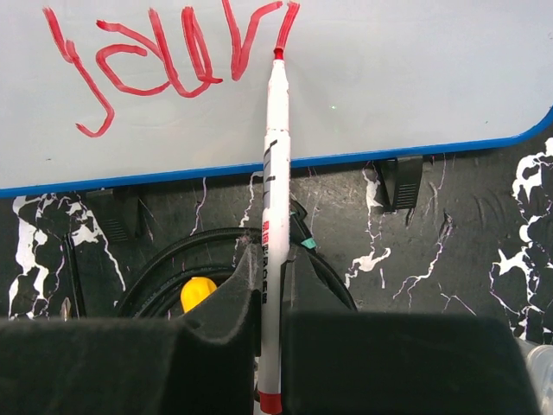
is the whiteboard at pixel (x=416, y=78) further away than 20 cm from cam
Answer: No.
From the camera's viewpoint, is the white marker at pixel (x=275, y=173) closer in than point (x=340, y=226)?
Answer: Yes.
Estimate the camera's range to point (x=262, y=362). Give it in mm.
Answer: 100 mm.
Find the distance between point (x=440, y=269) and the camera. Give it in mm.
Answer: 207 mm.
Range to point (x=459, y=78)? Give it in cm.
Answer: 15.1 cm.
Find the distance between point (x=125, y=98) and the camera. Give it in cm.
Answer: 15.4 cm.
